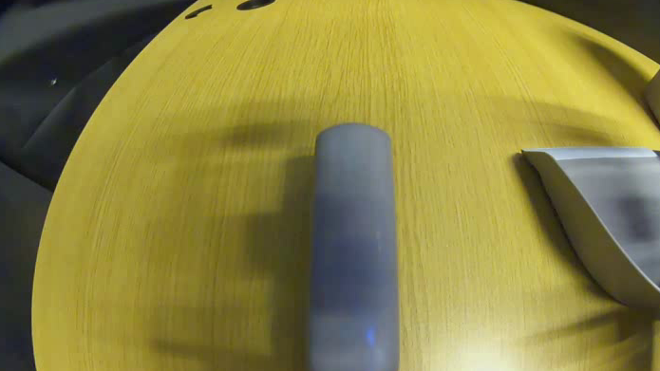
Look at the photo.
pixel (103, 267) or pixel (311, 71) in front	pixel (103, 267)
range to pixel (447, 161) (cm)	20.4
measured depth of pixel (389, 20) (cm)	31.3
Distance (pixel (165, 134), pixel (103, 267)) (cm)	13.2
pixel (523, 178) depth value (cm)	19.6
